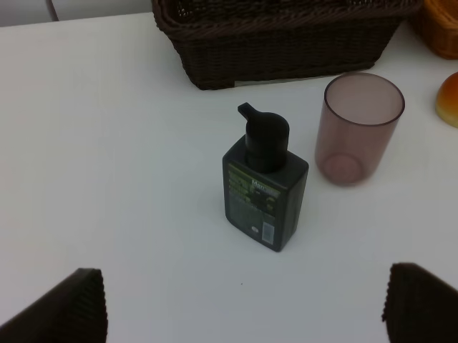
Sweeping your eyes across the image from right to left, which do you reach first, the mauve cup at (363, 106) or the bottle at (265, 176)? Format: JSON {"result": "the mauve cup"}
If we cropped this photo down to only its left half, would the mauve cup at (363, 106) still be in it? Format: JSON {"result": "no"}
